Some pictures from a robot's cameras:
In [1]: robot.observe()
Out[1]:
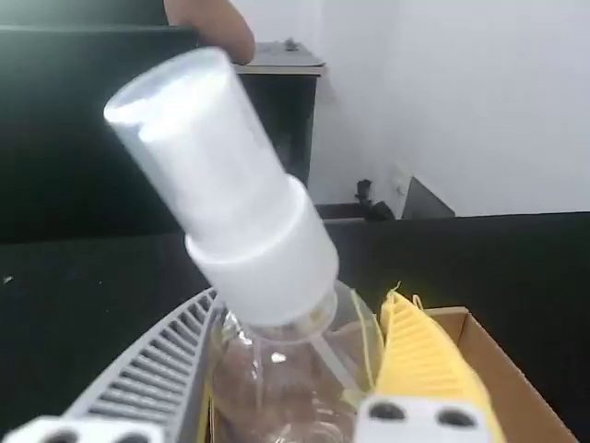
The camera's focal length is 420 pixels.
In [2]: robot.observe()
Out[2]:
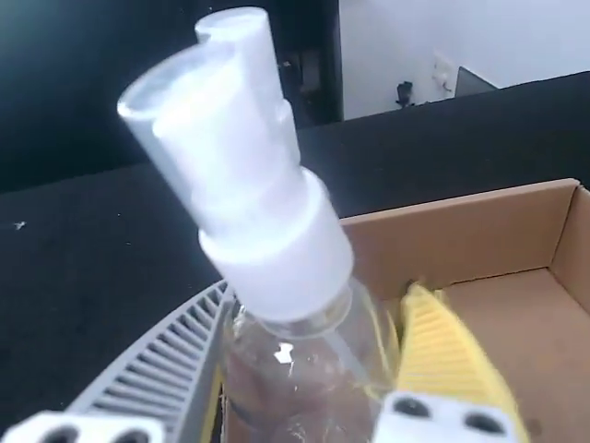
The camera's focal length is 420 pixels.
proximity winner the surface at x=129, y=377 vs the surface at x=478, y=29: the surface at x=129, y=377
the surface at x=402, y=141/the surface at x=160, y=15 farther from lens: the surface at x=160, y=15
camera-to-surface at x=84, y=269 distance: 0.3 meters
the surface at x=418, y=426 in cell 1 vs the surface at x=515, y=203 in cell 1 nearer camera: the surface at x=418, y=426 in cell 1
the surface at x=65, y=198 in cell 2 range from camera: 0.4 meters
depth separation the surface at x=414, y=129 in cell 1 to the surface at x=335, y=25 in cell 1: 0.3 meters
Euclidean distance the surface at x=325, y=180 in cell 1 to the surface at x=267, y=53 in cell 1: 0.6 meters
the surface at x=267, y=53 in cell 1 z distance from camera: 1.8 meters
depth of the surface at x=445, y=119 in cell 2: 0.4 meters
